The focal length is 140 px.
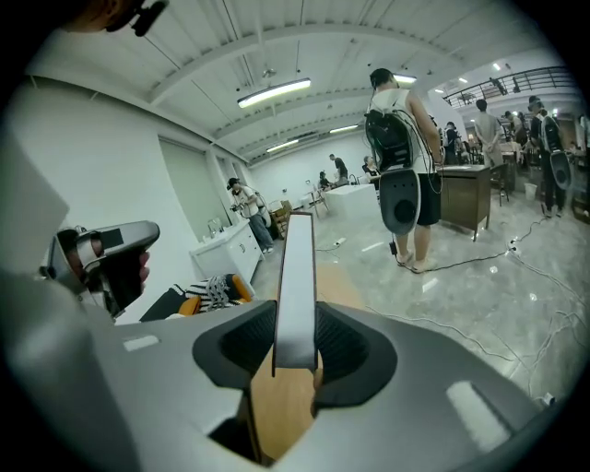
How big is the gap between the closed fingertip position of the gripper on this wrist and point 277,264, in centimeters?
196.5

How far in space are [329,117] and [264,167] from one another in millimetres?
2605

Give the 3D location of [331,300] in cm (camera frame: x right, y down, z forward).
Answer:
(14.9, 31.5, 59.7)

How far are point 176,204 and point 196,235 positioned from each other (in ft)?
1.773

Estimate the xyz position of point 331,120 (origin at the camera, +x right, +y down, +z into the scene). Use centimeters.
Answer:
(97.6, -337.5, 349.9)

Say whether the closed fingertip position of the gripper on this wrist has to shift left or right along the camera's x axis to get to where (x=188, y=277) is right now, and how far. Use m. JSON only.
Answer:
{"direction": "left", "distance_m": 1.088}

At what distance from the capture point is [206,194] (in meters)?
2.156

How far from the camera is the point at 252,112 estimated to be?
214.5 cm

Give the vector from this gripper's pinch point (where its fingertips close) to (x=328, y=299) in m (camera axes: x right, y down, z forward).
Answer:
(0.145, 0.262, 0.501)

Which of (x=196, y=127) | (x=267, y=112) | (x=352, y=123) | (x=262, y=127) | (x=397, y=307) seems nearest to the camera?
(x=397, y=307)

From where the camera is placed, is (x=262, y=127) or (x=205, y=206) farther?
(x=262, y=127)

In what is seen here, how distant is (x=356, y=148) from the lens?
4216mm

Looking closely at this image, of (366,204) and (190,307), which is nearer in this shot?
(190,307)

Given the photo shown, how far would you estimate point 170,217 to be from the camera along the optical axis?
1129 millimetres

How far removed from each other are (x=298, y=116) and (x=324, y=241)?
3.197 meters

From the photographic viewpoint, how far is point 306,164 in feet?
14.460

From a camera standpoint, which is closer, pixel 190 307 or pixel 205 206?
pixel 190 307

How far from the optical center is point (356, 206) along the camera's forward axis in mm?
2478

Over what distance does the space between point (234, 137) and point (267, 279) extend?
3.359 meters

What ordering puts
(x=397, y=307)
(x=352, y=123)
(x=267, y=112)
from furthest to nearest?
(x=352, y=123), (x=267, y=112), (x=397, y=307)

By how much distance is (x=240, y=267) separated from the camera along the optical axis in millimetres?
1416

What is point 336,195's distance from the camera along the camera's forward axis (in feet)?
9.076

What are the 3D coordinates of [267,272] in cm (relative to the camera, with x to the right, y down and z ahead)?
(-43.5, 56.4, 187.4)

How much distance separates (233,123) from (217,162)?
0.893 meters

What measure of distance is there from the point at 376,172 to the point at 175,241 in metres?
3.558

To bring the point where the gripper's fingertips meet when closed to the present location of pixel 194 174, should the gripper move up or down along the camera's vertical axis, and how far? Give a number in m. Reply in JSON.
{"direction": "up", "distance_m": 1.025}

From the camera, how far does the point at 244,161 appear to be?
169.25 inches
